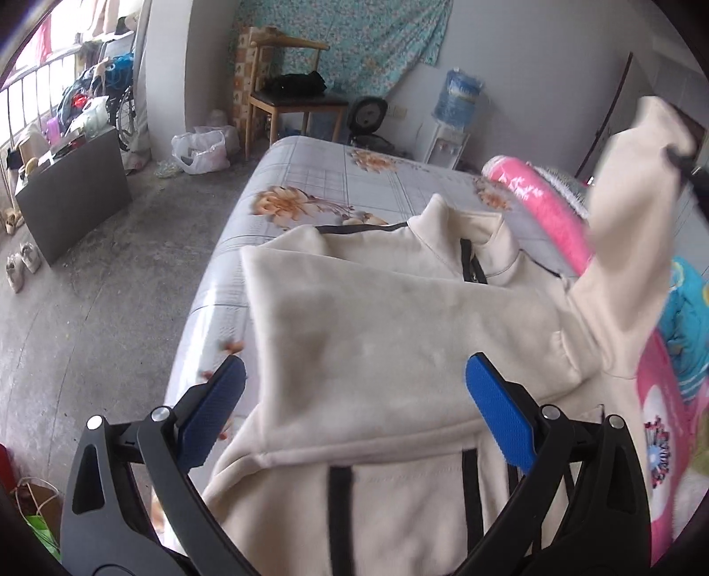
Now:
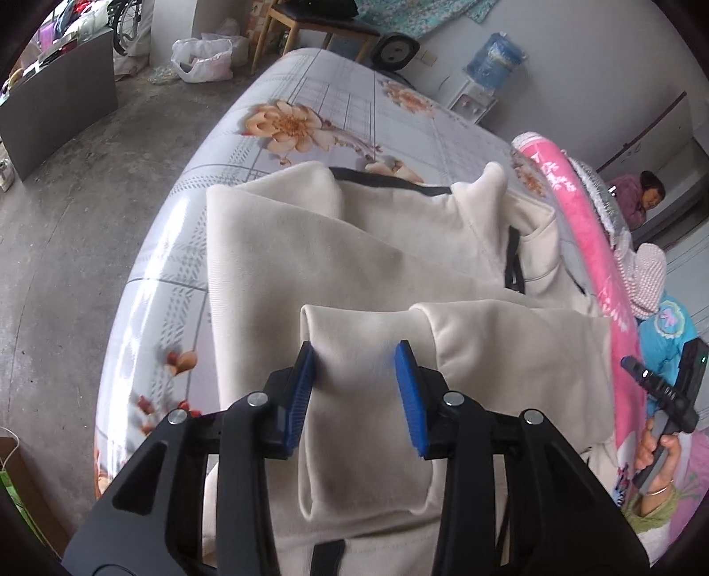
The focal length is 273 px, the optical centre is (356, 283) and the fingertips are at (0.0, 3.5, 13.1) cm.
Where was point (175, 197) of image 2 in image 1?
[216, 260]
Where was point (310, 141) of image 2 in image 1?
[301, 212]
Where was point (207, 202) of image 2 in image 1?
[242, 258]
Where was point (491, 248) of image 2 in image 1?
[447, 258]
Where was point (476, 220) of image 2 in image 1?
[429, 240]
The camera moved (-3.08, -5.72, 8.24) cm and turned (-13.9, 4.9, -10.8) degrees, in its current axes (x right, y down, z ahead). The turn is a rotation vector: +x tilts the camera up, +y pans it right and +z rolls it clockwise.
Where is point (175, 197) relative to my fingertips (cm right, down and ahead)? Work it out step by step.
Same point in image 1: (216, 260)
Lens distortion: too large to triangulate
Estimated depth ≈ 15.7 cm
Right of the camera ≈ -12.9 cm
Down from the camera ≈ -6.2 cm
Offset = (right, down, depth) − fingertips = (-12.9, -6.2, 15.7) − (0.0, 3.5, 13.1) = (-12.9, -9.7, 2.6) cm
Would the fingertips close on that exact spot? no
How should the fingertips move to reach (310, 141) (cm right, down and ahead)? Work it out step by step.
Same point in image 1: (301, 212)
Lens distortion: too large to triangulate
Estimated depth ≈ 21.5 cm
Right of the camera ≈ -4.0 cm
Down from the camera ≈ -12.6 cm
Offset = (right, down, depth) − fingertips = (-4.0, -12.6, 21.5) − (0.0, 3.5, 13.1) = (-4.0, -16.1, 8.4) cm
Would the fingertips close on that exact spot? no
